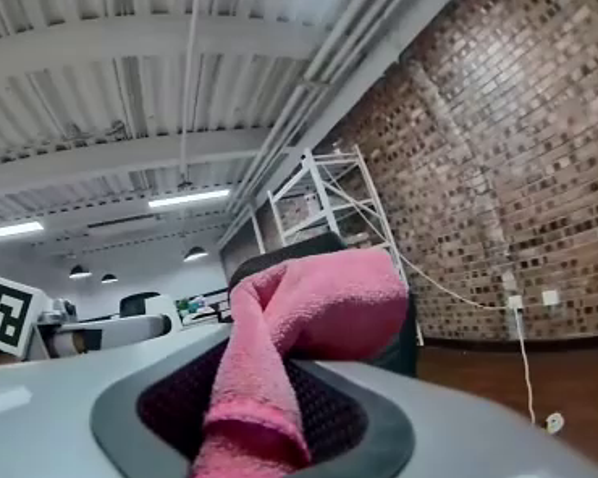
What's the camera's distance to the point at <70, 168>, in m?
1.887
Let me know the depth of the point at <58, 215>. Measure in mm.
3094
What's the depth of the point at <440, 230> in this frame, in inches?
71.1
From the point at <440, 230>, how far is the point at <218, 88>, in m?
2.404
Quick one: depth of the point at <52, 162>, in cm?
178.2
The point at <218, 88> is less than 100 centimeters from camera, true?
No
